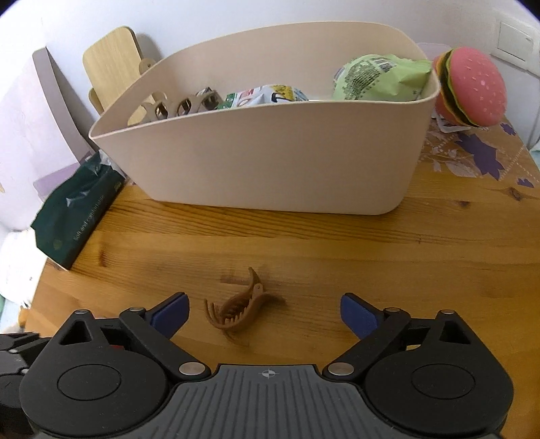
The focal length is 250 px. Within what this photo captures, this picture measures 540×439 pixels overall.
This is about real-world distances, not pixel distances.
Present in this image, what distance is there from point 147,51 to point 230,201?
341 mm

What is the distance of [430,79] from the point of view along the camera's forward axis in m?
0.12

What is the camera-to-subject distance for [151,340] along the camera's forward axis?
6.5 centimetres

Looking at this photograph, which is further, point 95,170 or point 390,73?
point 95,170

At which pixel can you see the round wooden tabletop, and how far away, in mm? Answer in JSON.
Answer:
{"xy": [388, 257], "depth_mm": 163}

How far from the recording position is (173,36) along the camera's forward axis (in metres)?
0.28

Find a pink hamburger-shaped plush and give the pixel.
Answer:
[473,88]

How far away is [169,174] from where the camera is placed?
179 millimetres

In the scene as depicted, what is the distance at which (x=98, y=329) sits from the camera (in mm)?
65

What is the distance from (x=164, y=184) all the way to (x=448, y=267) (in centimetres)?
23.5

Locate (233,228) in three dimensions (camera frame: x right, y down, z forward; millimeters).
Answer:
(-29, -2, 207)

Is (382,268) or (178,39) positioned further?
(178,39)

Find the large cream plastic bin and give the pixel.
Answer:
[270,169]

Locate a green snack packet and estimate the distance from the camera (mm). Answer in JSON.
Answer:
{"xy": [381, 79], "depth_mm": 146}

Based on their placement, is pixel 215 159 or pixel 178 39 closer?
pixel 215 159

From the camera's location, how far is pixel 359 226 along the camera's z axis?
181 millimetres

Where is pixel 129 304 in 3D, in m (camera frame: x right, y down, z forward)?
(-0.125, 0.067, 0.193)

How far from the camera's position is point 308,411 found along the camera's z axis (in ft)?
0.14

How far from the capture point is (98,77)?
30.9 centimetres

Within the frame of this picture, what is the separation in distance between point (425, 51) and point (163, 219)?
0.38 m
